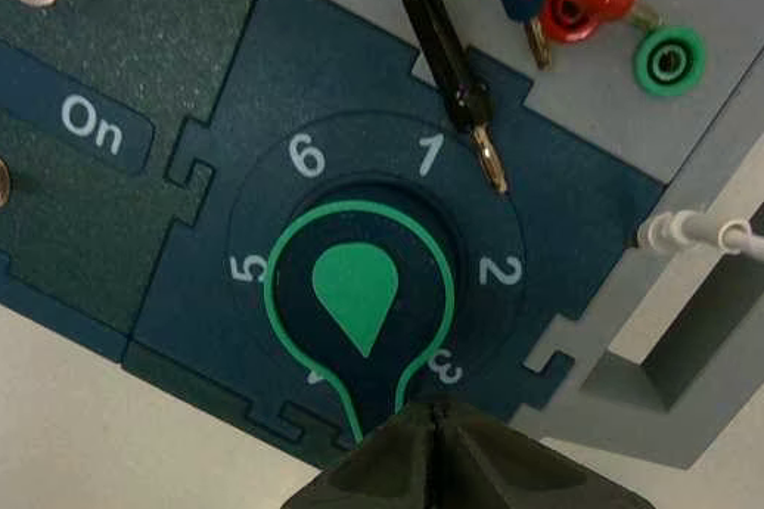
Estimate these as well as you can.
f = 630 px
If a text caption were centered exactly between the green socket at (x=671, y=59) and the teal-green knob at (x=363, y=300), on which side of the caption would the teal-green knob at (x=363, y=300) be: left or right?
1. right 2. left
2.
If only a small patch of counter is free, is the teal-green knob at (x=363, y=300) the worse one to put there rather than the green socket at (x=671, y=59)?
1. no 2. yes
2.
Suppose the camera were aimed squarely at the green socket at (x=671, y=59). Which way, right or left, should it pan to center the teal-green knob at (x=363, y=300)?
1. left 2. right
1.
